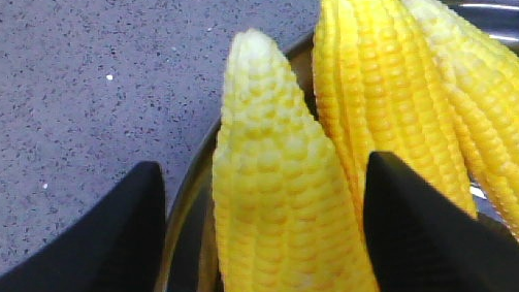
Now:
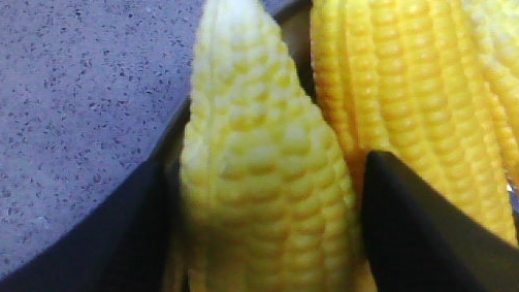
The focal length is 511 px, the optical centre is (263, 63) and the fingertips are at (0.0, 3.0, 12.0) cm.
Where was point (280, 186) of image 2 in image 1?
[281, 182]
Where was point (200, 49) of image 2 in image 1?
[228, 76]
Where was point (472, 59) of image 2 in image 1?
[436, 86]
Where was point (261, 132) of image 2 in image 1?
[269, 141]
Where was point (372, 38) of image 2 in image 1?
[360, 70]
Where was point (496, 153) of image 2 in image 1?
[459, 159]
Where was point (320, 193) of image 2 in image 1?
[313, 189]
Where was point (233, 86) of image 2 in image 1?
[249, 105]
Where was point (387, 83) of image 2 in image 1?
[372, 104]
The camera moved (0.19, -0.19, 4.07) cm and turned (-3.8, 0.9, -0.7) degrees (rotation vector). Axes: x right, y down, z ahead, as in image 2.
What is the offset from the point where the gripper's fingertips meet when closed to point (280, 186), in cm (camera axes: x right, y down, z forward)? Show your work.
Same point in image 1: (281, 182)
Lens distortion: small
Without the rotation = (281, 182) rotated by (3.8, -0.9, 0.7) degrees = (272, 147)
Parallax in y = 147 - 186 = -39 px
Pixels from centre = 147 - 63 = 84 px
Depth = (focal length × move down - pixels from centre × move ahead) / parallax = (511 × (-0.19) - 84 × 4.07) / (-39) = (-97.09 - 341.88) / (-39) = -438.97 / (-39) = 11.3 cm
Right of the camera = (x - centre x) × depth / focal length = (280 - 263) × 11.3 / 511 = 0.4 cm
Down from the camera = (y - centre y) × depth / focal length = (186 - 63) × 11.3 / 511 = 2.7 cm
Offset = (right, down, depth) - fingertips = (0.4, 2.7, 11.3) - (0.0, 3.0, 12.0) = (0.4, -0.3, -0.7) cm
Would closing now pinch that exact spot? yes
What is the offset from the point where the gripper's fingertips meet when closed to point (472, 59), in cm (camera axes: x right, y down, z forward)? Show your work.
Same point in image 1: (436, 86)
Lens distortion: small
Without the rotation = (436, 86) rotated by (3.8, -0.9, 0.7) degrees = (427, 54)
Parallax in x = 427 - 472 = -45 px
Pixels from centre = 427 - 263 = 164 px
Depth = (focal length × move right - pixels from centre × move ahead) / parallax = (511 × 0.19 - 164 × 4.07) / (-45) = (97.09 - 667.48) / (-45) = -570.39 / (-45) = 12.7 cm
Right of the camera = (x - centre x) × depth / focal length = (472 - 263) × 12.7 / 511 = 5.2 cm
Down from the camera = (y - centre y) × depth / focal length = (59 - 63) × 12.7 / 511 = -0.1 cm
Offset = (right, down, depth) - fingertips = (5.2, -0.1, 12.7) - (0.0, 3.0, 12.0) = (5.2, -3.1, 0.7) cm
Would closing now pinch that exact spot? no
